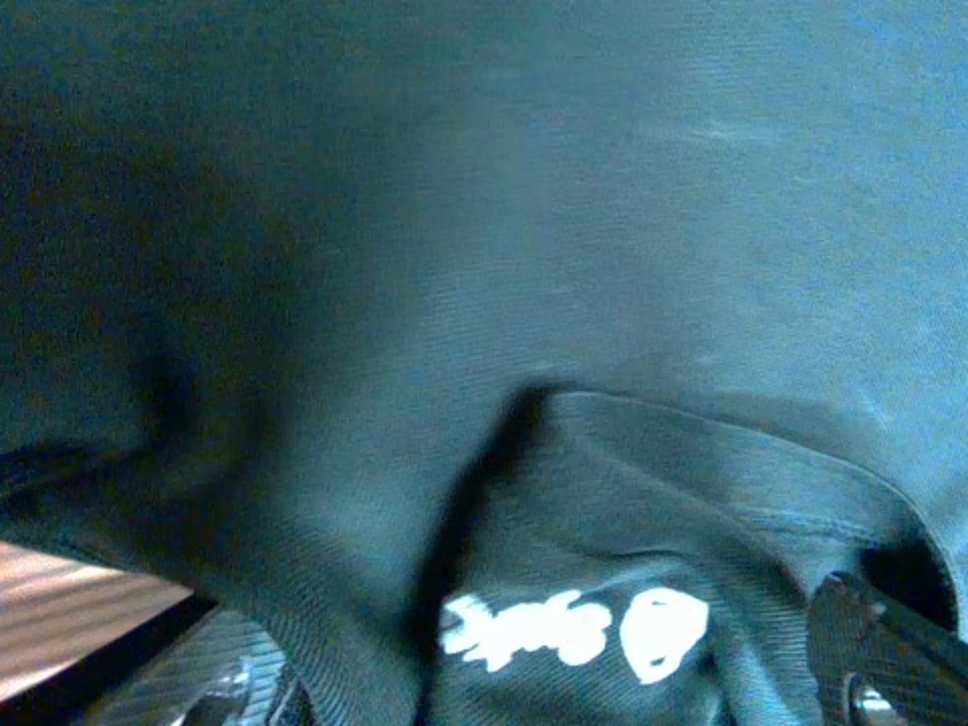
What's the lateral misalignment of the white chest logo at (666,618) relative to the jaws? Answer in metres.
0.020 metres right.
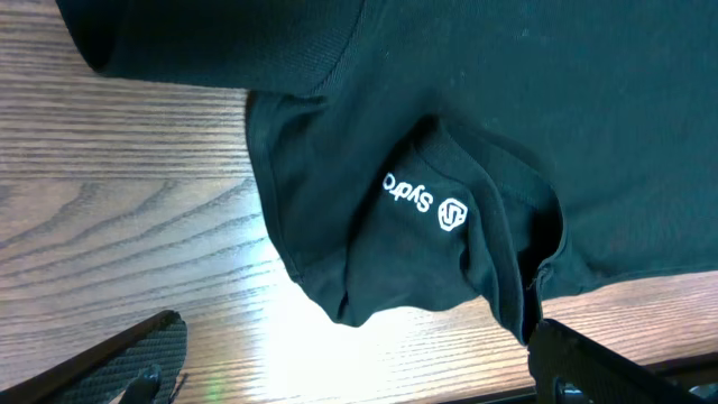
What's the lateral misalignment of the white chest logo at (402,190) relative to the jaws? Answer in metres.
0.020 metres right.
